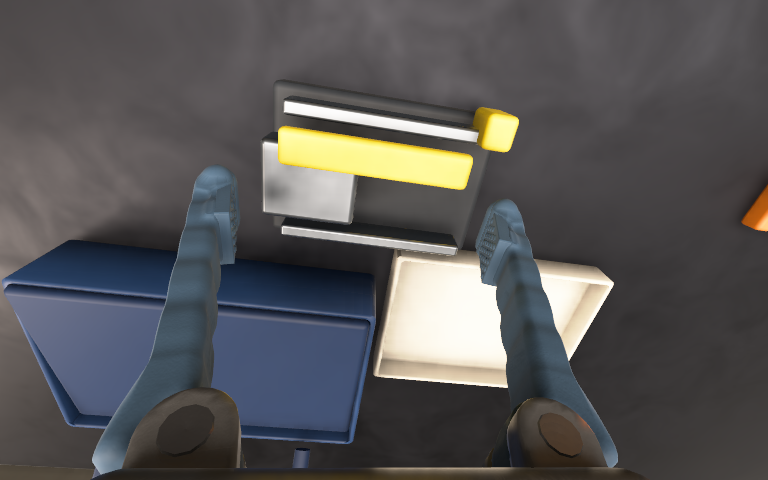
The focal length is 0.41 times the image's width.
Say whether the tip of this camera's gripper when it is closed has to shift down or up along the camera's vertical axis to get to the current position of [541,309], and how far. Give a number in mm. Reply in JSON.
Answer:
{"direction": "down", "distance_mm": 39}

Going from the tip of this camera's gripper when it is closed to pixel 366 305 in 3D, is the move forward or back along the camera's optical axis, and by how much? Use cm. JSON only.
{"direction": "forward", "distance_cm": 4.6}

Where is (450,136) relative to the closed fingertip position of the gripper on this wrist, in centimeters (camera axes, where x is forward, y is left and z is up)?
(0.1, -4.4, 3.9)

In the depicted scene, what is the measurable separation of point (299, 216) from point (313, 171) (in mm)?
27

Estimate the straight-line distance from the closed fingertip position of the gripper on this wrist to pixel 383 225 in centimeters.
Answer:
4.6

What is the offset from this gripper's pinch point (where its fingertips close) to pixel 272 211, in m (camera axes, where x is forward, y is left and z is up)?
(0.005, 0.051, -0.001)

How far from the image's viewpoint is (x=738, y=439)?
379mm

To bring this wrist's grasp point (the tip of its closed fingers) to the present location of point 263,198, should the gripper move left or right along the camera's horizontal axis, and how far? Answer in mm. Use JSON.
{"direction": "left", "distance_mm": 55}

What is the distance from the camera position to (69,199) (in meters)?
0.22

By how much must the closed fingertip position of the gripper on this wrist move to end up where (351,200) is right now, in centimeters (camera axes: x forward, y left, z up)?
(0.4, 0.8, 0.5)

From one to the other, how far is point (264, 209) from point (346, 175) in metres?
0.05

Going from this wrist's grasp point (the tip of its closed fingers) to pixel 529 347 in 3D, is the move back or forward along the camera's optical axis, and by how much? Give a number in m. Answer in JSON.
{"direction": "back", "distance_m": 0.077}

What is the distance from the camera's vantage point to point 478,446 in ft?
1.22

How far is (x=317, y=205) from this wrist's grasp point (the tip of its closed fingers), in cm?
2.7

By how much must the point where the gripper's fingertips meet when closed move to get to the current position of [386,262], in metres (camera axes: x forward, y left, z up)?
(0.077, -0.011, -0.033)

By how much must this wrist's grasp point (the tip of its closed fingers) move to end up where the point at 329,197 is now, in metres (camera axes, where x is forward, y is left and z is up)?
(0.002, 0.020, 0.007)

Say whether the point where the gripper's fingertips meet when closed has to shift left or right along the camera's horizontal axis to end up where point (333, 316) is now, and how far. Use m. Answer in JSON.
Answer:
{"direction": "left", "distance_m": 0.023}

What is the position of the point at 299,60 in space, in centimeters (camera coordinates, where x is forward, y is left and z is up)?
(18.8, 4.7, 10.1)

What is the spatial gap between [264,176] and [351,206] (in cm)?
4.7

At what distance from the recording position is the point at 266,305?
0.680 ft
